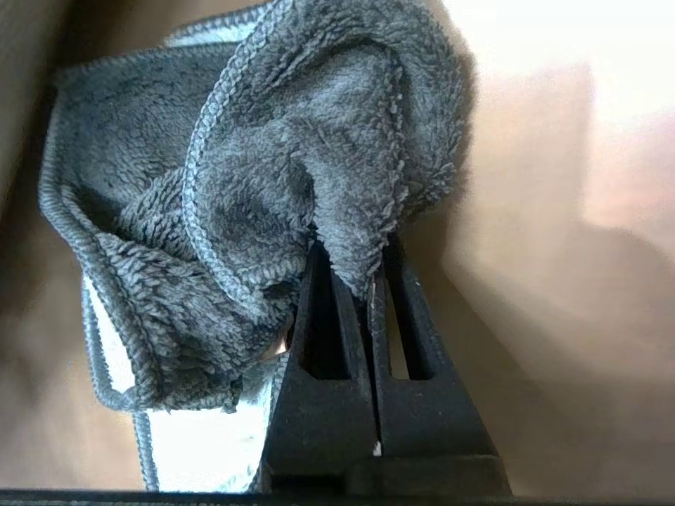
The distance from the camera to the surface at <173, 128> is one hundred forty-two millimetres.
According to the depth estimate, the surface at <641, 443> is one hundred eleven millimetres from the camera.
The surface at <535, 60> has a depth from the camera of ninety-six millimetres.
